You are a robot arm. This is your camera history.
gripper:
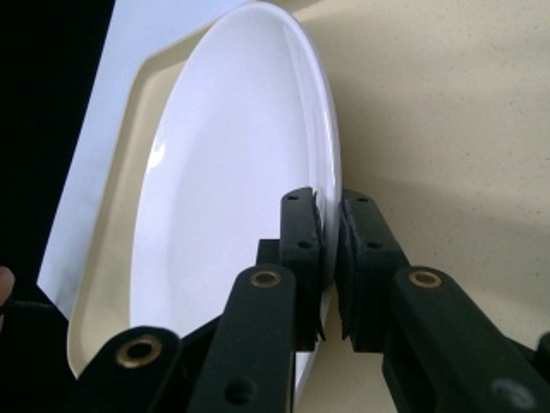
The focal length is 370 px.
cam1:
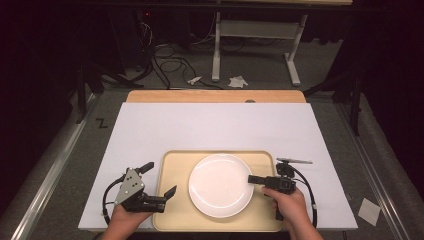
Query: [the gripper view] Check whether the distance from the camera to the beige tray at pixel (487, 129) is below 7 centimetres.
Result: no
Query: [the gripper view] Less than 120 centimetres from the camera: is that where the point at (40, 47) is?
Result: yes
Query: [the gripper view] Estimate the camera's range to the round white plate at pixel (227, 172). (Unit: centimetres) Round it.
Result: 20
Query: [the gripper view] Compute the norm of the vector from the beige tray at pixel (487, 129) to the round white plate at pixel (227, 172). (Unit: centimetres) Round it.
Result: 13
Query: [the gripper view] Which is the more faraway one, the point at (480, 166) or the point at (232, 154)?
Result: point at (232, 154)
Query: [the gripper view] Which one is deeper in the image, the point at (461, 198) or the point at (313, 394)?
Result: point at (313, 394)
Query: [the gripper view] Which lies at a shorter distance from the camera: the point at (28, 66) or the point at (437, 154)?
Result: point at (437, 154)
